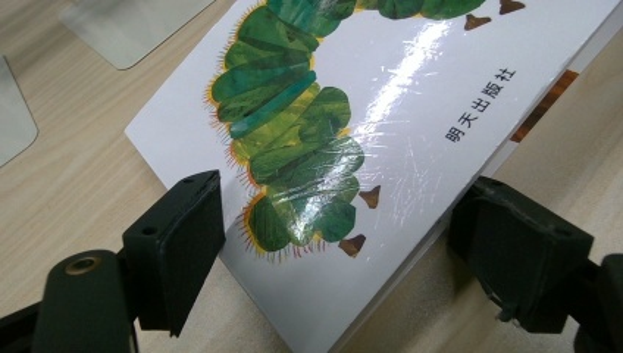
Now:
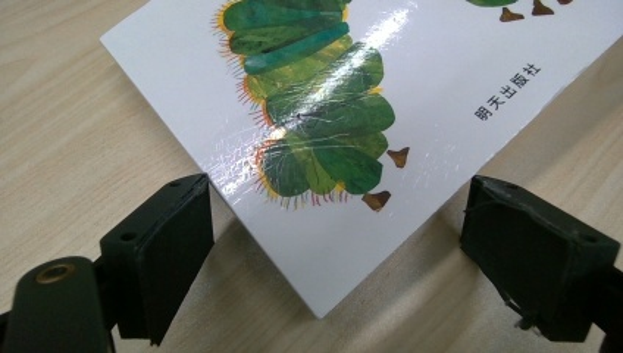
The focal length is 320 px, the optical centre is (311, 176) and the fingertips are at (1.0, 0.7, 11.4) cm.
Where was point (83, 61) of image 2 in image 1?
[109, 148]
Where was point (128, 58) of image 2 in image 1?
[143, 141]
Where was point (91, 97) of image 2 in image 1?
[114, 178]
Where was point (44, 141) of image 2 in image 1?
[79, 221]
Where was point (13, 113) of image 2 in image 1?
[59, 201]
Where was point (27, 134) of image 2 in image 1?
[67, 217]
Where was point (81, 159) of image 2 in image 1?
[106, 233]
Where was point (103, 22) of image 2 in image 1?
[126, 113]
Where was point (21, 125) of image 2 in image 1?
[63, 210]
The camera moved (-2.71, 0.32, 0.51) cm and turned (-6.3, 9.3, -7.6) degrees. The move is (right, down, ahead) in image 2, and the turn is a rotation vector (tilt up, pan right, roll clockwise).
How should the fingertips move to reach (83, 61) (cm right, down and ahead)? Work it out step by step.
Match in image 1: (109, 148)
Lens distortion: small
Without the rotation = (109, 148) rotated by (6.3, -9.3, 7.6) degrees = (31, 71)
Parallax in x = 31 - 83 = -52 px
Pixels from centre = 31 - 311 = -280 px
Depth = (focal length * move right - pixels from centre * move ahead) / parallax = (320 * (-2.71) - (-280) * 0.51) / (-52) = (-867.2 - (-142.8)) / (-52) = -724.4 / (-52) = 13.9 cm
Right of the camera ≈ -10.1 cm
Down from the camera ≈ -5.1 cm
From the fingertips = (right, down, depth) - fingertips = (-10.1, -5.1, 13.9) - (1.0, 0.7, 11.4) = (-11.1, -5.8, 2.5) cm
Would closing now pinch that exact spot? no
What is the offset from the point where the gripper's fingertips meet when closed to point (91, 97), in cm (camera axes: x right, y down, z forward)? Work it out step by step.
Match in image 1: (114, 178)
Lens distortion: small
Without the rotation = (114, 178) rotated by (6.3, -9.3, 7.6) degrees = (35, 107)
Parallax in x = 35 - 91 = -56 px
Pixels from centre = 35 - 311 = -276 px
Depth = (focal length * move right - pixels from centre * move ahead) / parallax = (320 * (-2.71) - (-276) * 0.51) / (-56) = (-867.2 - (-140.76)) / (-56) = -726.44 / (-56) = 13.0 cm
Right of the camera = (x - centre x) * depth / focal length = (91 - 311) * 13.0 / 320 = -8.9 cm
Down from the camera = (y - centre y) * depth / focal length = (97 - 176) * 13.0 / 320 = -3.2 cm
From the fingertips = (right, down, depth) - fingertips = (-8.9, -3.2, 13.0) - (1.0, 0.7, 11.4) = (-9.9, -3.9, 1.6) cm
Would closing now pinch that exact spot? no
